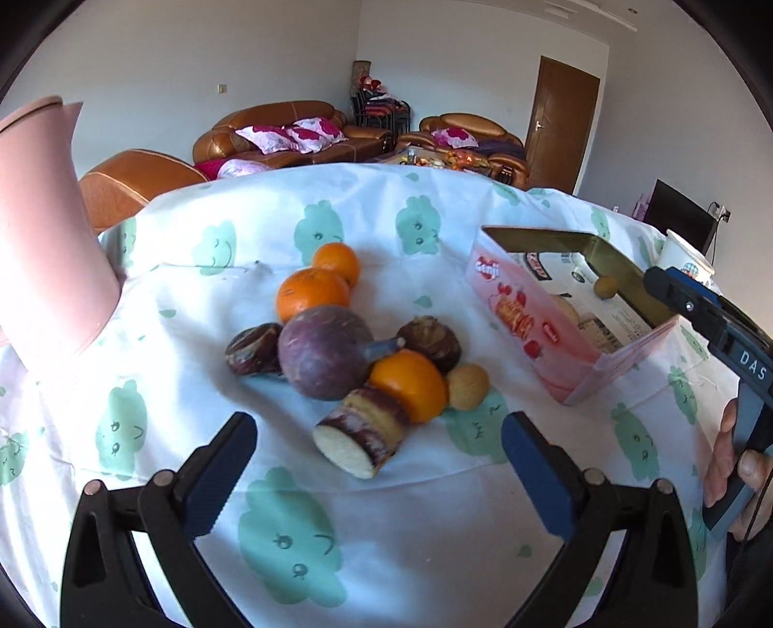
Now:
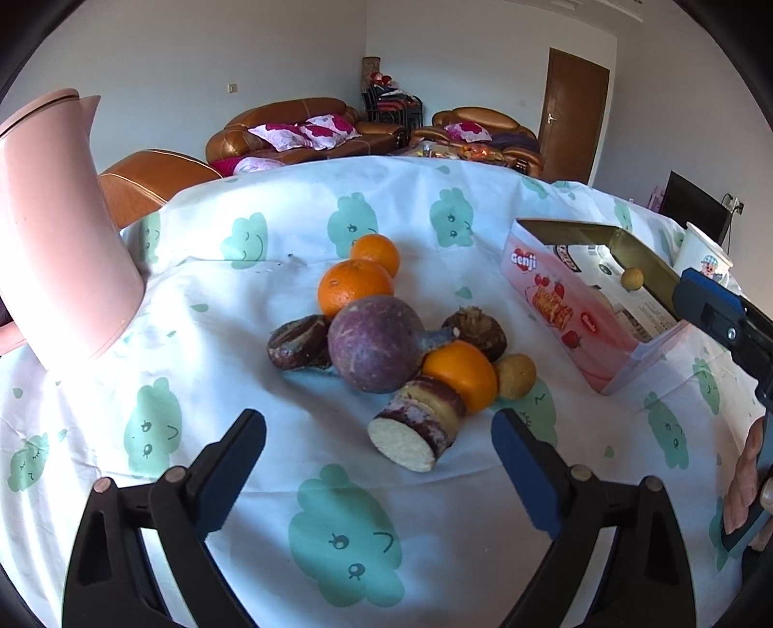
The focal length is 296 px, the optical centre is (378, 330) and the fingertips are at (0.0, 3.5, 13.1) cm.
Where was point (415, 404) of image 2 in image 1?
[354, 412]
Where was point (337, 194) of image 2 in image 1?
[305, 202]
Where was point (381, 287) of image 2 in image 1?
[336, 296]
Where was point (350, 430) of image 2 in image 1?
[297, 435]
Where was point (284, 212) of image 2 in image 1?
[252, 220]
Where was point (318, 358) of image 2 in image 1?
[271, 365]
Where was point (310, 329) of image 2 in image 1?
[262, 337]
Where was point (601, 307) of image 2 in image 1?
[563, 317]
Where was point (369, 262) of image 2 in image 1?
[326, 271]
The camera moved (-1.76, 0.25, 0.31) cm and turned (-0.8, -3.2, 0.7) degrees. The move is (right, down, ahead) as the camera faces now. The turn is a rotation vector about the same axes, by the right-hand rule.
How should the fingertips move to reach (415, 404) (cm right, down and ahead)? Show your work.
Same point in image 1: (354, 412)
Lens distortion: small
With the camera's turn undone = (354, 412) rotated by (0.8, 3.2, -0.7) degrees = (372, 408)
Parallax in x = 372 - 415 = -43 px
Pixels from centre = 372 - 378 = -6 px
Depth = (focal length * move right - pixels from centre * move ahead) / parallax = (296 * (-1.76) - (-6) * 0.31) / (-43) = (-520.96 - (-1.86)) / (-43) = -519.1 / (-43) = 12.1 cm
Right of the camera = (x - centre x) * depth / focal length = (415 - 378) * 12.1 / 296 = 1.5 cm
Down from the camera = (y - centre y) * depth / focal length = (404 - 330) * 12.1 / 296 = 3.0 cm
From the fingertips = (right, down, depth) - fingertips = (1.5, 3.0, 12.1) - (0.0, 3.5, 13.1) = (1.5, -0.5, -1.0) cm
If I closed now, would that point be between the fingertips? yes
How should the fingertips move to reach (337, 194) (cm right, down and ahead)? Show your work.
Same point in image 1: (305, 202)
Lens distortion: too large to triangulate
Depth by eye ≈ 24.2 cm
Right of the camera ≈ -3.6 cm
Down from the camera ≈ -12.0 cm
From the fingertips = (right, down, depth) - fingertips = (-3.6, -12.0, 24.2) - (0.0, 3.5, 13.1) = (-3.6, -15.5, 11.1) cm
If I closed now, would that point be between the fingertips? no
